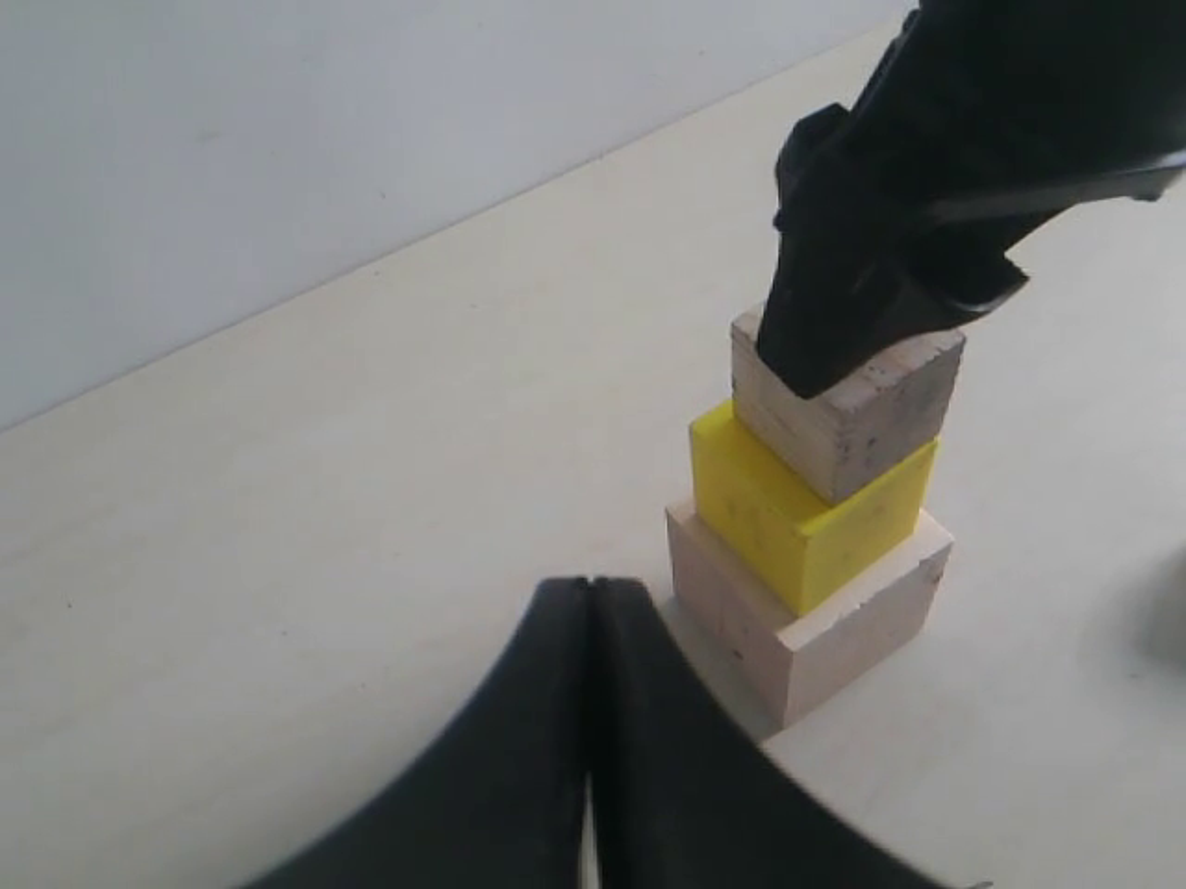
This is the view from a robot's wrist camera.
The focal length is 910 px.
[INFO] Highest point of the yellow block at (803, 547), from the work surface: 13.7 cm
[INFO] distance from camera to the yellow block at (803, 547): 29.6 cm
